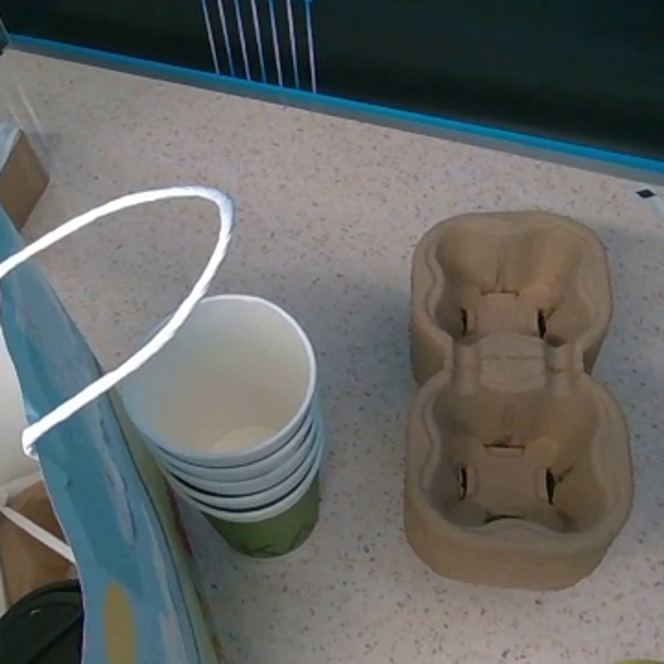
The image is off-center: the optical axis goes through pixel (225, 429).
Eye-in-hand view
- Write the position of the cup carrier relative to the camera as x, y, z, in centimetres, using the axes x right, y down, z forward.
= (15.9, -0.4, 39.0)
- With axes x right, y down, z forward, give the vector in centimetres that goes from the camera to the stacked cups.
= (0.1, -2.8, 38.6)
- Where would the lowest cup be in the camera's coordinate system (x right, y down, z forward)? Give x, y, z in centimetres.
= (3.0, 4.7, 38.0)
